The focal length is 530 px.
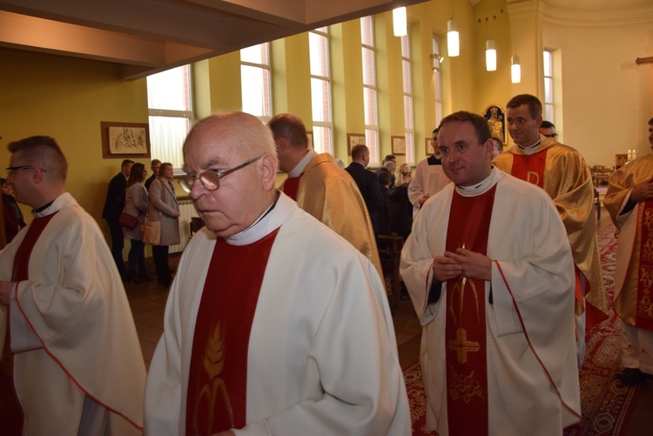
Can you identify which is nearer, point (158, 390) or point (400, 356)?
point (158, 390)

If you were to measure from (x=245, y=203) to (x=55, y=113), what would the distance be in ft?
24.1

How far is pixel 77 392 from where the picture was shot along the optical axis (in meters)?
2.63

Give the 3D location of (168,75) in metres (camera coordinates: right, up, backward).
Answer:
(-2.88, 2.60, -9.61)

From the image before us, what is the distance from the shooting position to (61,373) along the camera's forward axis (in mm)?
2627

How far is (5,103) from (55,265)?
5695 mm

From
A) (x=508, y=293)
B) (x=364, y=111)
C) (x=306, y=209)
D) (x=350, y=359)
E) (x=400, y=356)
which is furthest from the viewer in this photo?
(x=364, y=111)

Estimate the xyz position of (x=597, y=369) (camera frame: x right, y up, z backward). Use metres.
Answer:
(2.12, -1.19, -4.12)

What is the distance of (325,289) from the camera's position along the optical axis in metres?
1.47

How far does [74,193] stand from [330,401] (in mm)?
7602

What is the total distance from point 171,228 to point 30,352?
506cm

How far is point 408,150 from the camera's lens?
16594 millimetres

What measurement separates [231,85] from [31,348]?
26.6ft

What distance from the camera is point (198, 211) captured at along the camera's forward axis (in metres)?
1.57

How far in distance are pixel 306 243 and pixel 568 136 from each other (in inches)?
852

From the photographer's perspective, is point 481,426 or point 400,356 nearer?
point 481,426

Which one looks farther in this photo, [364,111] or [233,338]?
[364,111]

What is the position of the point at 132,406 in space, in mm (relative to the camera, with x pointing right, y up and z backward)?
(-999, -974, -2717)

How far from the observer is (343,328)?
4.64 feet

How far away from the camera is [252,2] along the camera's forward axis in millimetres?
5234

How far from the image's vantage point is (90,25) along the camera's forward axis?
5.67 m

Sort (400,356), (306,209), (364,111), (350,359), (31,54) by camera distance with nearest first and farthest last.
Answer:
(350,359) → (306,209) → (400,356) → (31,54) → (364,111)

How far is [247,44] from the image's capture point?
6621mm
